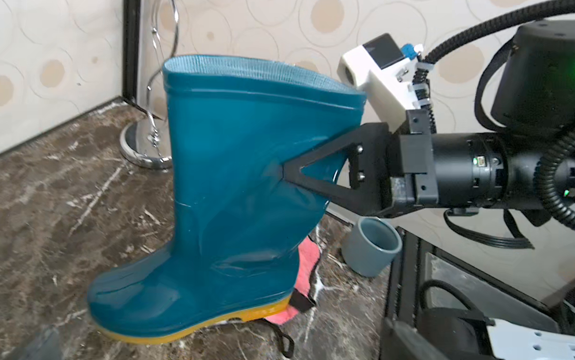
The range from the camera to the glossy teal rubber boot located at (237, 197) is 259 mm.
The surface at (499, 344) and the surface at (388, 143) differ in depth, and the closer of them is the surface at (388, 143).
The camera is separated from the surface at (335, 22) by 583 mm.
